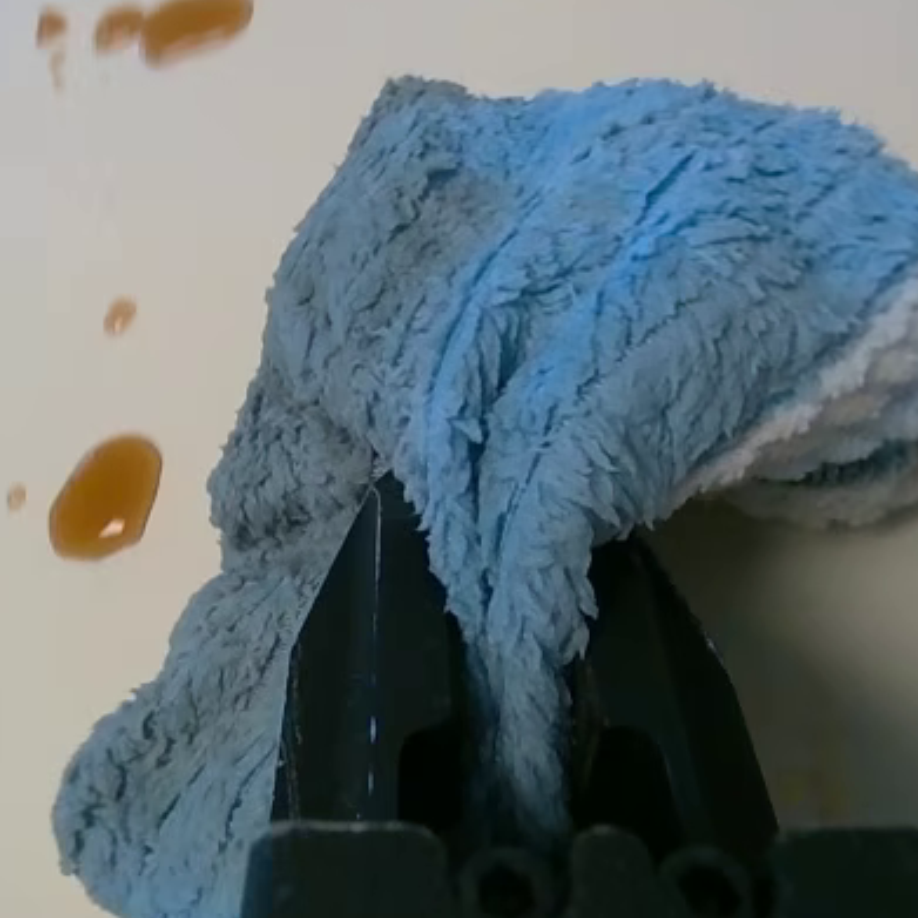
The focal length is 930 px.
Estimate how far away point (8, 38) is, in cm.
27.5
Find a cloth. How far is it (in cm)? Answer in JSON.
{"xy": [592, 308], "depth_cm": 9.9}
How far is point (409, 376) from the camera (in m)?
0.107
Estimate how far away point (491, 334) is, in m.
0.101
